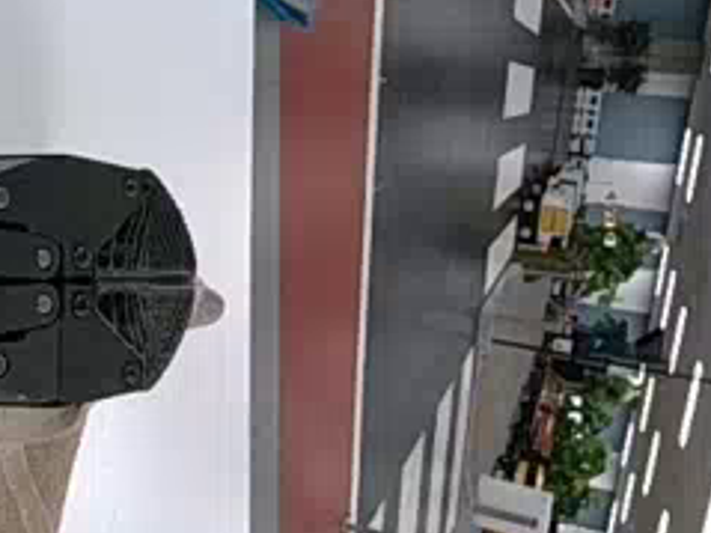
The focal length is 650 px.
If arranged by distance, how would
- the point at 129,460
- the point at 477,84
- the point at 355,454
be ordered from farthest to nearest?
the point at 477,84 → the point at 355,454 → the point at 129,460

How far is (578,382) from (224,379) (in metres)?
14.57

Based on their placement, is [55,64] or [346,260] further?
[346,260]

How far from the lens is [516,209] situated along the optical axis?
8.50m

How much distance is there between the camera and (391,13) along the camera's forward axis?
10.118 ft

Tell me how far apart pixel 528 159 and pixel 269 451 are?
716.5 cm

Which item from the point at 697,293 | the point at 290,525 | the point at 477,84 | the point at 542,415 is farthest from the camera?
the point at 542,415

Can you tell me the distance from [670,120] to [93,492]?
15.78m

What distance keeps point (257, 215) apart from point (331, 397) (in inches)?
48.54

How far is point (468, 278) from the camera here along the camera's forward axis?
603.4cm

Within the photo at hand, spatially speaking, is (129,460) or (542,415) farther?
(542,415)

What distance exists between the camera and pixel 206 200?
1.568 feet

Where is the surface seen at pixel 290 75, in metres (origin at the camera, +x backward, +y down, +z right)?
(-2.246, -0.652, -0.218)

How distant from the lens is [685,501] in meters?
7.70

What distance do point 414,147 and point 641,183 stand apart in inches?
496.69

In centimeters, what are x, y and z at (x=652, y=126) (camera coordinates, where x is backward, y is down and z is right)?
(-1418.1, -319.4, 678.7)

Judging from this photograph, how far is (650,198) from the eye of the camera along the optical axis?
14562 millimetres

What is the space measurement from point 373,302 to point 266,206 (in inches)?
53.57

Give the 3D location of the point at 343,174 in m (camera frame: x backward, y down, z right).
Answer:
(-2.831, -0.400, -0.045)

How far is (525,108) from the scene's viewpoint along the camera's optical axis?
7.79m

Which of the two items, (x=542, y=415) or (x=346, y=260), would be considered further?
(x=542, y=415)

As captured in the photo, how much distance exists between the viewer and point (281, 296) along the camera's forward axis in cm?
242.9

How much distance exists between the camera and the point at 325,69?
2508mm
